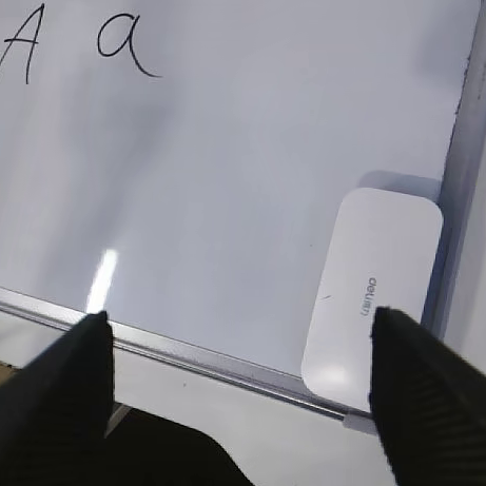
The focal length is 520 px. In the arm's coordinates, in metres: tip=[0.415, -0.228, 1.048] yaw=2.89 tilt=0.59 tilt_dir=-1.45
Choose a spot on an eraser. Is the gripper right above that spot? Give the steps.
Eraser: pixel (368, 295)
Where the gripper would land: (311, 311)
Error right in the picture: about 0.034 m
Error up in the picture: about 0.010 m
Picture right, in the arm's axes = (cos(yaw), sin(yaw)) = (cos(2.89), sin(2.89)) = (-0.969, 0.249)
Picture up, in the arm's axes = (-sin(yaw), cos(yaw)) = (-0.249, -0.969)
Move = error right * picture right + error up * picture up = 0.034 * (-0.969, 0.249) + 0.010 * (-0.249, -0.969) = (-0.035, -0.001) m
Target = tip + move = (0.415, -0.228) + (-0.035, -0.001) = (0.380, -0.229) m
Length of the move = sqrt((-0.035)^2 + (-0.001)^2) = 0.035 m
Lined up (within 0.02 m)? 0.035 >= 0.02, so no
